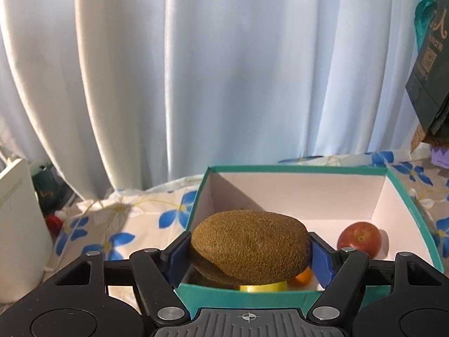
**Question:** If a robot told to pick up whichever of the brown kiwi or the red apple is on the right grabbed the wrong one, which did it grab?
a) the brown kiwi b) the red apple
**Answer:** a

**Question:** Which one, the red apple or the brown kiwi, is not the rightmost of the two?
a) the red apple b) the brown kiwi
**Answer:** b

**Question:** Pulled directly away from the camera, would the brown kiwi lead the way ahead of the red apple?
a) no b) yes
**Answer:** a

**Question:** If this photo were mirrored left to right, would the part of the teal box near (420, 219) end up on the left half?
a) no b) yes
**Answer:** b

